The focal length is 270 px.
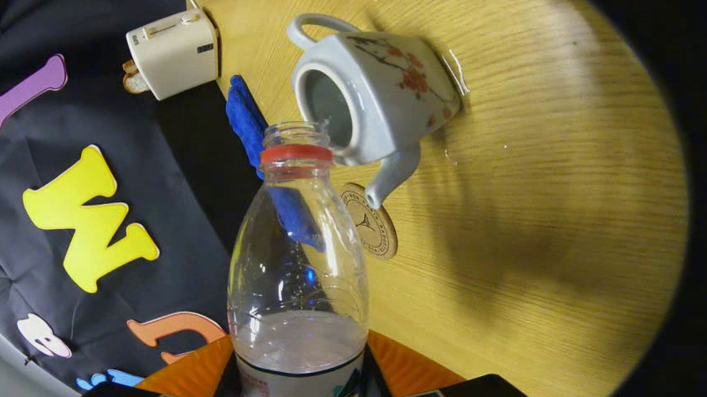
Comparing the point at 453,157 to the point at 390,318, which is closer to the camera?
the point at 453,157

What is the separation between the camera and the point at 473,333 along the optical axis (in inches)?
8.40

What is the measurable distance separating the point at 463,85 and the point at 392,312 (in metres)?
0.359

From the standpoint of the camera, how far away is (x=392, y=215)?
0.251 metres

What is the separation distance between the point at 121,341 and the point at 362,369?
0.838 metres

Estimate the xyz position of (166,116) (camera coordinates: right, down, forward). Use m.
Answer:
(-0.420, -0.236, 0.489)

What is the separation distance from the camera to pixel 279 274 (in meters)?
0.084

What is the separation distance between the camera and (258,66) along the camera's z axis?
29.7 cm

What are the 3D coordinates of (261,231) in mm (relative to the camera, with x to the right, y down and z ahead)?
(-32, 13, 89)

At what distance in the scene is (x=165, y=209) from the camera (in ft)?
1.656

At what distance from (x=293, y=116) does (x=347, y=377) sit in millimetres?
305

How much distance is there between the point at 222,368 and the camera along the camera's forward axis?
77 millimetres

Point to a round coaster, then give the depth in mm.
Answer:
(371, 222), 280 mm

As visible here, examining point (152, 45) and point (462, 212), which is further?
point (152, 45)

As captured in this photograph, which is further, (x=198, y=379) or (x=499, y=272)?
(x=499, y=272)

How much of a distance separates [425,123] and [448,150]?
2.09 inches

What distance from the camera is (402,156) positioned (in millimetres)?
131

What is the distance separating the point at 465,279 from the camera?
0.200 meters

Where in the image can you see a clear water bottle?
[298, 293]
